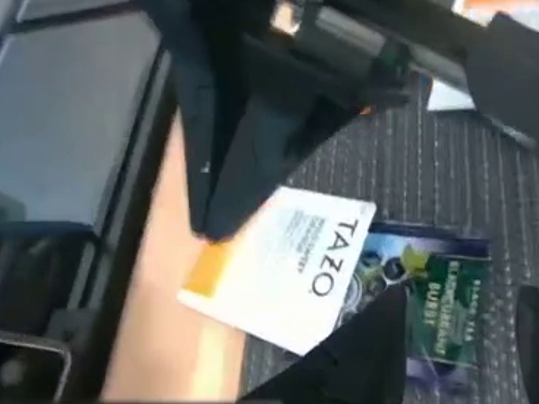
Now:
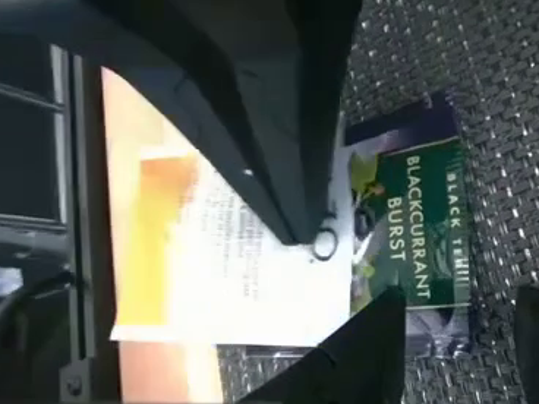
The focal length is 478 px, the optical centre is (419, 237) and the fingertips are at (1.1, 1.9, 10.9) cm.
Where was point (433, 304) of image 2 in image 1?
[444, 359]
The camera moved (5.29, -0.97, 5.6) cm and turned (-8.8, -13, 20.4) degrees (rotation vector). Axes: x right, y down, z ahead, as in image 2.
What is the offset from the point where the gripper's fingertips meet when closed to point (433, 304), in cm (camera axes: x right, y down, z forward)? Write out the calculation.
Same point in image 1: (444, 359)
Lens distortion: small
Corrected for the turn = (444, 359) rotated by (8.8, 13, -20.4) degrees = (581, 252)
Disparity in x = 581 - 433 = 148 px
Pixels from centre = 581 - 419 = 162 px
Depth = (focal length * move right - pixels from centre * move ahead) / disparity = (478 * 5.29 - 162 * 5.6) / 148 = (2528.62 - 907.2) / 148 = 1621.42 / 148 = 11.0 cm
Right of the camera = (x - centre x) * depth / focal length = (433 - 419) * 11.0 / 478 = 0.3 cm
Down from the camera = (y - centre y) * depth / focal length = (304 - 237) * 11.0 / 478 = 1.5 cm
Offset = (right, down, depth) - fingertips = (0.3, 1.5, 11.0) - (1.1, 1.9, 10.9) = (-0.8, -0.4, 0.1) cm
Between the fingers? yes
